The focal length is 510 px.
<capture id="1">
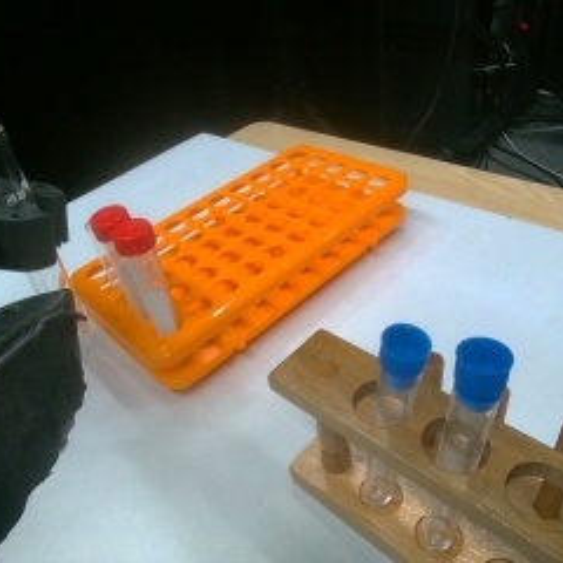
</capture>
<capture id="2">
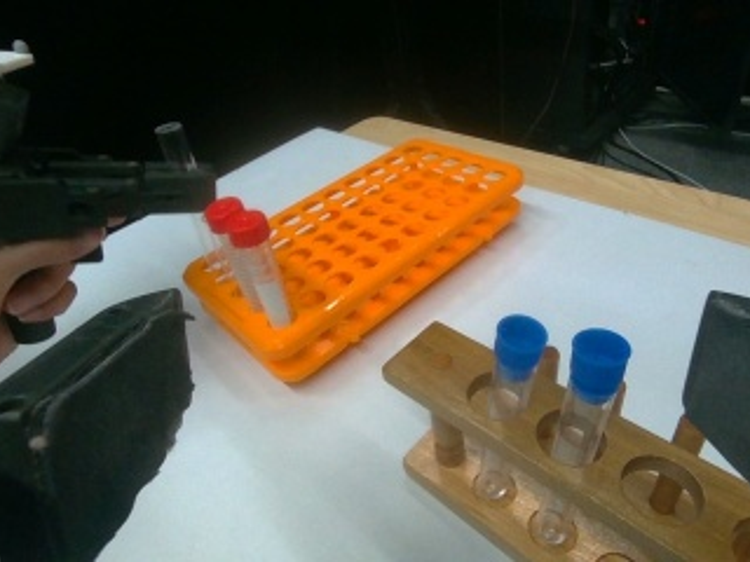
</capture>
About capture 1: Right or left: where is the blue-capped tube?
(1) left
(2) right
2
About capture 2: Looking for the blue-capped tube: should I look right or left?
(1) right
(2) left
1
